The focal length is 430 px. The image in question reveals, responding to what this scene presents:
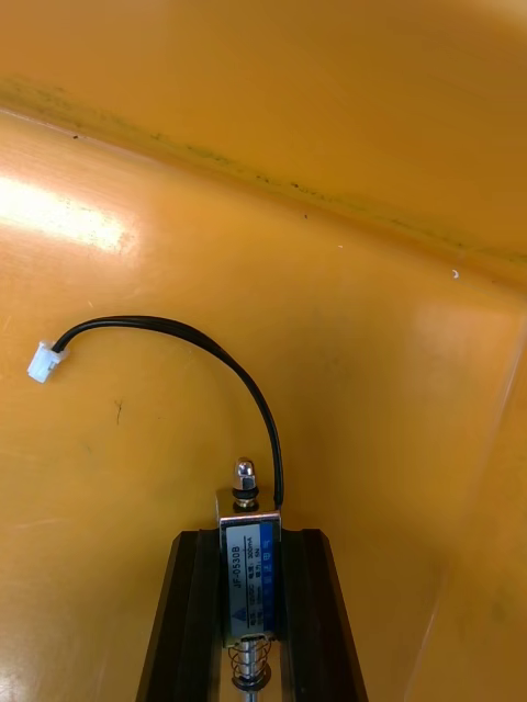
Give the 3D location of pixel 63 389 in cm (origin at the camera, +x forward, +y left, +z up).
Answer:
(9.8, 4.3, -1.1)

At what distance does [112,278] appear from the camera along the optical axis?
0.320 ft

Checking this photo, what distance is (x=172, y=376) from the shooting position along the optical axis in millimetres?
102

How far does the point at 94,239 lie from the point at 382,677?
0.460 feet

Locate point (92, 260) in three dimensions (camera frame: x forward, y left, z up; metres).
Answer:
(0.096, 0.036, 0.018)

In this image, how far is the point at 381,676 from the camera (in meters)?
0.120

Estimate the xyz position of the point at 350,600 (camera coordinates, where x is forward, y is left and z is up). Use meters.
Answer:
(0.116, -0.027, -0.071)

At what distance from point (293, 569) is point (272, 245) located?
2.82 inches

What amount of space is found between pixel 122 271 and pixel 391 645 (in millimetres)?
125

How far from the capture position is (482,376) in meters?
0.117

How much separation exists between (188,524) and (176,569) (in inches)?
0.68

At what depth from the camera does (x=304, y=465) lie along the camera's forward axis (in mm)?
110

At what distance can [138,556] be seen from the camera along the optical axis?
10.4cm

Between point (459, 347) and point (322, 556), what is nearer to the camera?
point (322, 556)

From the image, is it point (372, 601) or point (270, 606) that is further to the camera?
point (372, 601)

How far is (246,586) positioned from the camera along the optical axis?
94 millimetres

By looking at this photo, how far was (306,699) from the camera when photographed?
0.063 m

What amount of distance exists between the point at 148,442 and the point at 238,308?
0.126 feet

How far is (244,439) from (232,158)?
65 mm

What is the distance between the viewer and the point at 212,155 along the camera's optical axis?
0.304 feet
